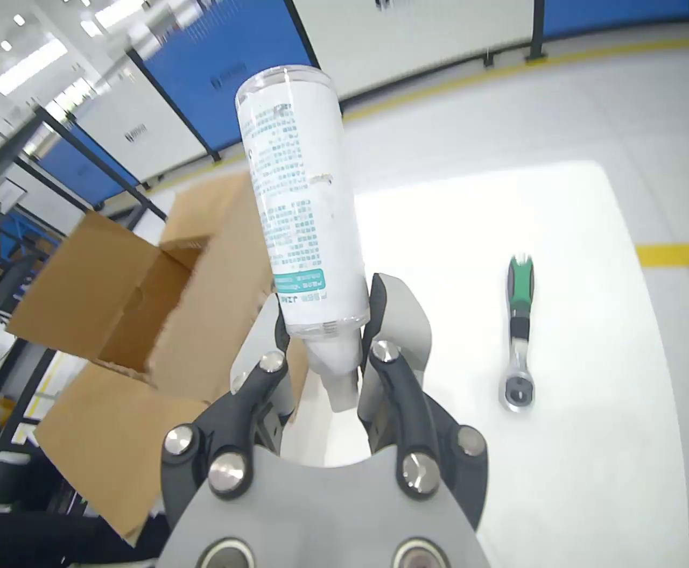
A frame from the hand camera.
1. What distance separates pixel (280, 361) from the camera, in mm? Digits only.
85
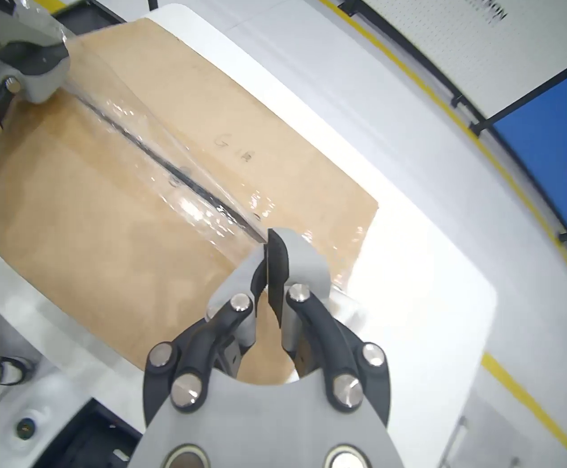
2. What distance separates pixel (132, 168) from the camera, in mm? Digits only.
151
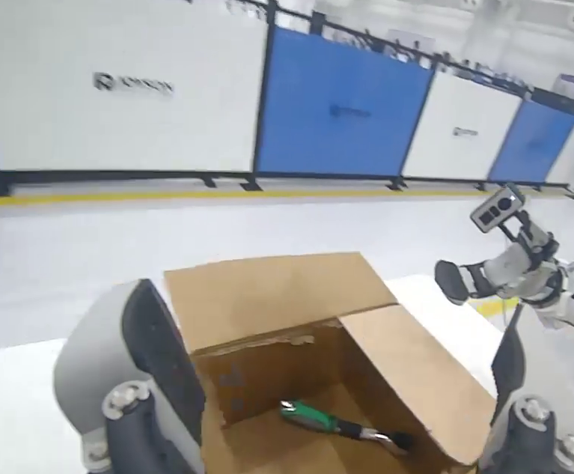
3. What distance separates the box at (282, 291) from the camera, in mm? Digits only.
465
